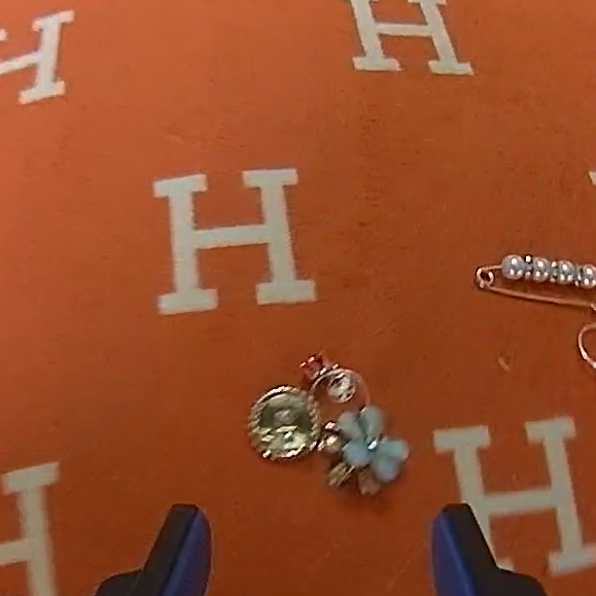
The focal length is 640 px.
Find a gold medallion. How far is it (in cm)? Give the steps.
Location: (283, 423)
Edge pixels: (270, 390), (298, 460)
Size in pixels = √((298 − 270)² + (460 − 390)²) = 75 px
True size ≈ 2.0 cm
Depth = focal length × true size / size in pixels = 640 × 2.0 / 75 = 17.1 cm
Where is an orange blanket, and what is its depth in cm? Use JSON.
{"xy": [340, 134], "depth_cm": 19.7}
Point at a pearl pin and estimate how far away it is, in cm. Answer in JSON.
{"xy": [545, 272], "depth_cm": 18.8}
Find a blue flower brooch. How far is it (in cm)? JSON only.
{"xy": [364, 457], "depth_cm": 16.8}
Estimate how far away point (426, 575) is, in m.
0.160
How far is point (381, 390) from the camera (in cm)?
17.4
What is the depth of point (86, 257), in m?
0.178
